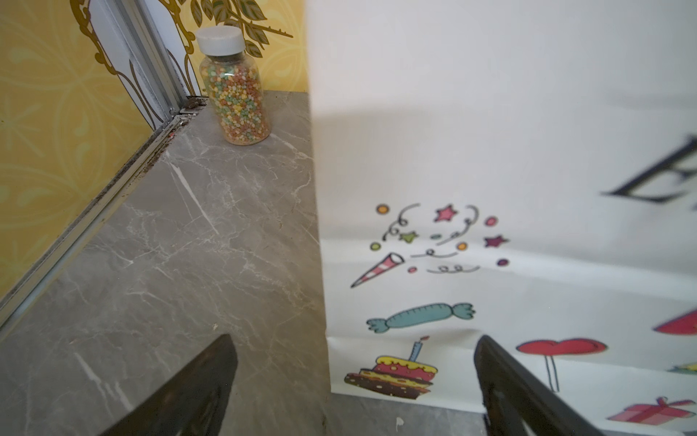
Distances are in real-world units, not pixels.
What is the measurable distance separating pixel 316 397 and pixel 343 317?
0.282 ft

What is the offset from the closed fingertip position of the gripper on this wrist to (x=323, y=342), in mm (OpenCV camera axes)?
(-19, 36, 76)

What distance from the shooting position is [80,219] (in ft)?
0.905

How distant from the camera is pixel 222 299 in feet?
0.619

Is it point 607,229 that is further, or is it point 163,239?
point 163,239

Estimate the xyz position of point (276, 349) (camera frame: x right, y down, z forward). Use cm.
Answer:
(-5.1, 8.9, 16.8)

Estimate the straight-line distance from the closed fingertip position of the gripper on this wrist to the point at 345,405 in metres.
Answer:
0.082

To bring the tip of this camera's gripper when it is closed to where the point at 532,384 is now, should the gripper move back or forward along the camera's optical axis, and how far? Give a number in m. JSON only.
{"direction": "back", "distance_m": 0.028}

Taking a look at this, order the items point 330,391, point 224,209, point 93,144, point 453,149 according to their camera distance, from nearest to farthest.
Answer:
point 453,149
point 330,391
point 224,209
point 93,144

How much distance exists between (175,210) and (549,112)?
291 millimetres

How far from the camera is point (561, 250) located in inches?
2.96

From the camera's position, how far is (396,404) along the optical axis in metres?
0.150

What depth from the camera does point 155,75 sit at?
15.01 inches

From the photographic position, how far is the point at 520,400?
69 mm

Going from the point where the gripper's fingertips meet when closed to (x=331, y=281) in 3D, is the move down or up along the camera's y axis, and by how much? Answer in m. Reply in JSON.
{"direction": "up", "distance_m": 0.026}

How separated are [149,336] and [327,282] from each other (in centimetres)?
16.5

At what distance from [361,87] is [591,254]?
0.265 ft

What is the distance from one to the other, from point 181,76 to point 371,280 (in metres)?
0.511

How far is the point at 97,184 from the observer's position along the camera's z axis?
313mm

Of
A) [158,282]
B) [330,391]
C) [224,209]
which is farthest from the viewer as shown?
[224,209]

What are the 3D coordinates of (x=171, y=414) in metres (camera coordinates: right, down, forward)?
(-0.048, 0.051, 0.065)

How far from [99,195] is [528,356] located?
1.474 feet

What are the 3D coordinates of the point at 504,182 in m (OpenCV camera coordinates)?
(0.040, -0.007, 0.064)

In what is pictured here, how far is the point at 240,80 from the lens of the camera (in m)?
0.270

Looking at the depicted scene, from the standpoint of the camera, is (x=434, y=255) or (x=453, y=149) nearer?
(x=453, y=149)

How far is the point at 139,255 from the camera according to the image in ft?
0.694

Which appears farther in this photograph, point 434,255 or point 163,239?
point 163,239
